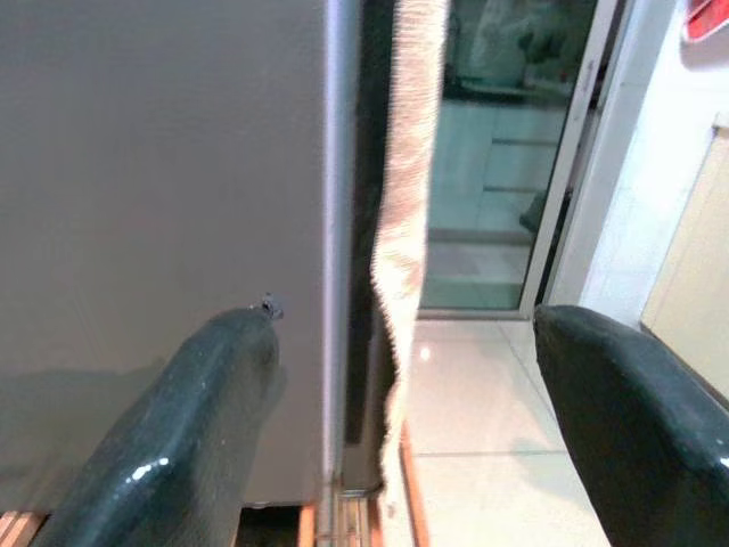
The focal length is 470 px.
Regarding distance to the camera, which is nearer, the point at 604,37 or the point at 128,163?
the point at 128,163

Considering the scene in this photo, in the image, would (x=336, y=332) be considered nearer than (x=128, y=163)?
No

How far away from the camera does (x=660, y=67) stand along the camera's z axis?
109.5 cm

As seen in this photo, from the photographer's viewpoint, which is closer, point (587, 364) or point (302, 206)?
point (587, 364)

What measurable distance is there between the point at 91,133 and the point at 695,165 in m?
1.44

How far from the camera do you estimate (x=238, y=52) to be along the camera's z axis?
6.20 inches

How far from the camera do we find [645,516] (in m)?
0.06

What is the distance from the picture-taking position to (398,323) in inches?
8.41

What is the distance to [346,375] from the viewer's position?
0.24 meters

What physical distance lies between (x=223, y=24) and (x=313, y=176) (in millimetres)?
60

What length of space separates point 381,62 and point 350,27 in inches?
0.59

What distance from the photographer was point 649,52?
112.3cm

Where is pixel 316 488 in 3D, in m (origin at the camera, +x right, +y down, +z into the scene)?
(-0.033, 0.136, 0.294)

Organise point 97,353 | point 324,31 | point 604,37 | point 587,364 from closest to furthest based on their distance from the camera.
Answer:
point 587,364 → point 324,31 → point 97,353 → point 604,37

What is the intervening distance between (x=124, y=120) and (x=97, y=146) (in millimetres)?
15

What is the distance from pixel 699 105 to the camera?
113.9cm

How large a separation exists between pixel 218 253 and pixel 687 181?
4.619 feet

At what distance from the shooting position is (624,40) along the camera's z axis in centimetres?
114.1

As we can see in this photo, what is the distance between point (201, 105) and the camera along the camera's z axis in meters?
0.17

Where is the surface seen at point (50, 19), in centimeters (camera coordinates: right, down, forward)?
(-10.1, -8.0, 14.7)

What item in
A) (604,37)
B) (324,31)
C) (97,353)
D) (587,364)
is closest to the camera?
(587,364)

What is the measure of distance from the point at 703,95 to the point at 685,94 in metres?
0.04

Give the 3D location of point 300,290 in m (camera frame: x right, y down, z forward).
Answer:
(-0.031, 0.008, 0.213)
